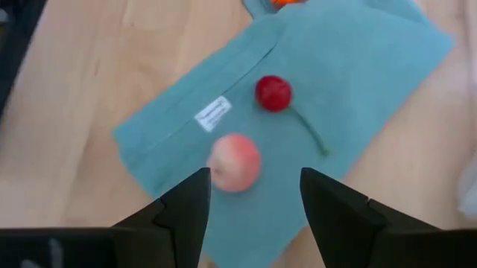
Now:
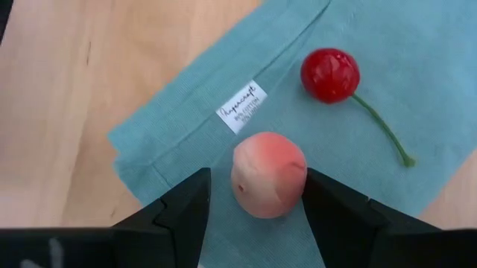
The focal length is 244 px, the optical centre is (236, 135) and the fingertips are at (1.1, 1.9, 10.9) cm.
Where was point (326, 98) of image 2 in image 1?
[271, 109]
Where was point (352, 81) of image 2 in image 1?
[288, 98]
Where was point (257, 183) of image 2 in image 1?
[229, 169]
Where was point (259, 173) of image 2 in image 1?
[230, 162]
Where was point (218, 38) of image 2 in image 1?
[198, 64]
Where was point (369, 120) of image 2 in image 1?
[300, 124]
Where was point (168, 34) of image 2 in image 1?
[160, 59]
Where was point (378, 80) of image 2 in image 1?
[307, 97]
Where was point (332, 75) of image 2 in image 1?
[274, 94]
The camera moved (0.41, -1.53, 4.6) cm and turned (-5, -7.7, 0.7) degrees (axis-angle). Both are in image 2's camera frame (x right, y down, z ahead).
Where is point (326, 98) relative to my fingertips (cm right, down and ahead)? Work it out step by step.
Match in image 1: (271, 109)
Lens distortion: small
With the camera's turn undone = (271, 109) rotated by (5, 7.7, -0.7) degrees = (306, 85)
Parallax in x = 306 − 326 = -20 px
Pixels from centre = 306 − 236 = 70 px
Depth = (focal length × move right − pixels from centre × move ahead) / parallax = (244 × 0.41 − 70 × 4.6) / (-20) = (100.04 − 322) / (-20) = -221.96 / (-20) = 11.1 cm
Right of the camera = (x − centre x) × depth / focal length = (326 − 236) × 11.1 / 244 = 4.1 cm
Down from the camera = (y − centre y) × depth / focal length = (98 − 135) × 11.1 / 244 = -1.7 cm
Offset = (right, down, depth) − fingertips = (4.1, -1.7, 11.1) − (1.1, 1.9, 10.9) = (3.0, -3.6, 0.2) cm
Between the fingers? no
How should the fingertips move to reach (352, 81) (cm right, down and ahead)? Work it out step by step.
Match in image 1: (288, 98)
Lens distortion: small
With the camera's turn undone = (288, 98) rotated by (5, 7.7, -0.7) degrees = (324, 73)
Parallax in x = 324 − 352 = -28 px
Pixels from centre = 324 − 236 = 88 px
Depth = (focal length × move right − pixels from centre × move ahead) / parallax = (244 × 0.41 − 88 × 4.6) / (-28) = (100.04 − 404.8) / (-28) = -304.76 / (-28) = 10.9 cm
Right of the camera = (x − centre x) × depth / focal length = (352 − 236) × 10.9 / 244 = 5.2 cm
Down from the camera = (y − centre y) × depth / focal length = (81 − 135) × 10.9 / 244 = -2.4 cm
Offset = (right, down, depth) − fingertips = (5.2, -2.4, 10.9) − (1.1, 1.9, 10.9) = (4.1, -4.3, 0.0) cm
Between the fingers? no
